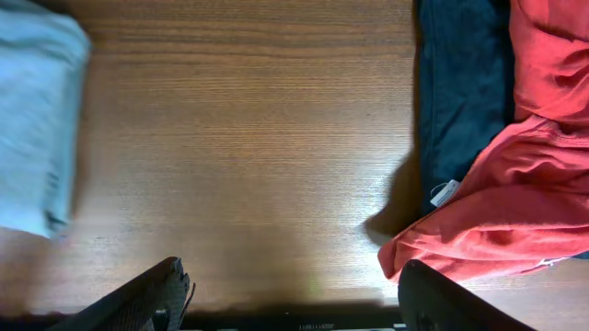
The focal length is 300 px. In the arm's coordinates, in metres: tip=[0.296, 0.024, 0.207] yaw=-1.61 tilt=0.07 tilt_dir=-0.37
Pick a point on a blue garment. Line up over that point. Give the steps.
Blue garment: at (38, 119)
Spot straight below the gripper: (288, 122)
Offset right in the image: about -0.232 m
Offset up in the image: about 0.007 m
Image right, in the arm's axes = (cos(yaw), sin(yaw)) = (cos(-1.61), sin(-1.61)) = (-0.039, -0.999)
Image up, in the arm's axes = (-sin(yaw), cos(yaw)) = (0.999, -0.039)
Move = offset right * image right + offset up * image up = -0.232 * (-0.039, -0.999) + 0.007 * (0.999, -0.039) = (0.016, 0.231) m
New position = tip + move = (0.296, 0.024) + (0.016, 0.231) = (0.312, 0.255) m
Distance to move = sqrt(0.016^2 + 0.231^2) = 0.232 m
Lined up already (within 0.02 m)? 0.232 >= 0.02, so no
